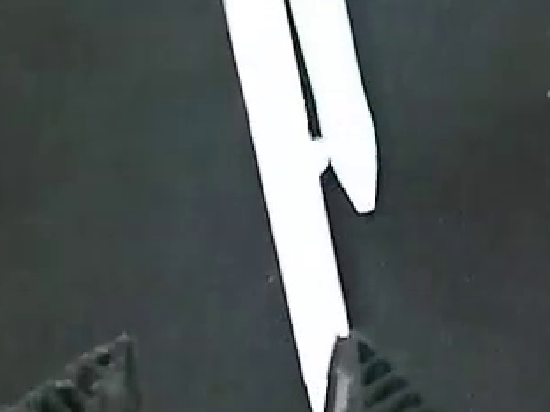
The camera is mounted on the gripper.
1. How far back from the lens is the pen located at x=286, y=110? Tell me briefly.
It's roughly 183mm from the lens.
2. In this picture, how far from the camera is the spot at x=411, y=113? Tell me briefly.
Looks like 187mm.
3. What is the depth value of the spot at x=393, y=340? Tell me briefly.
Close to 194mm.
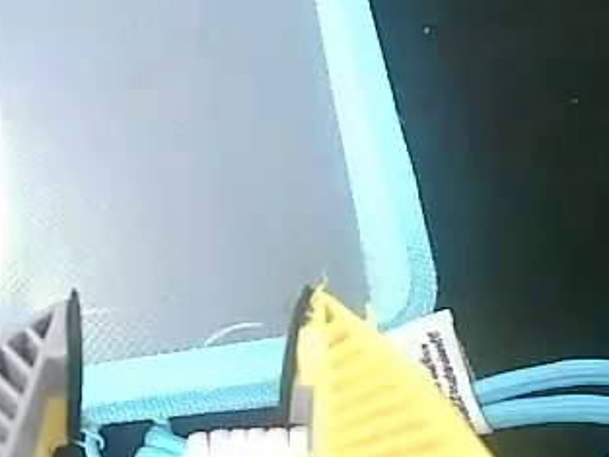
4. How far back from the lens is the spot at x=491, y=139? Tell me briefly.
It's roughly 271mm from the lens.
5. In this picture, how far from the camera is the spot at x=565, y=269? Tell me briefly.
Looks like 257mm.
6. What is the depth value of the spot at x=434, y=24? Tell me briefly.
Close to 285mm.
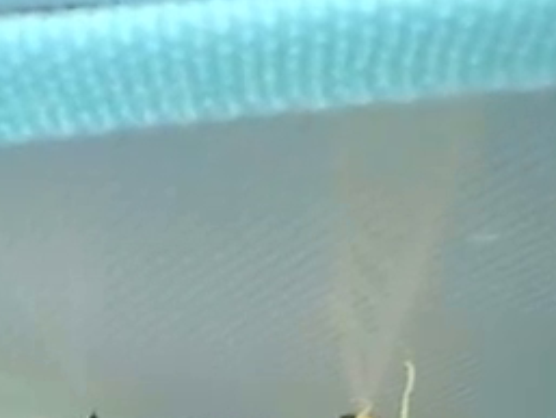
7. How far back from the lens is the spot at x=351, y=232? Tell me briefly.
It's roughly 132mm from the lens.
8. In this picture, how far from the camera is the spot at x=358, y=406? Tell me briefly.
Looks like 167mm.
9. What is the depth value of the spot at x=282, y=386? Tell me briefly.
Close to 162mm.
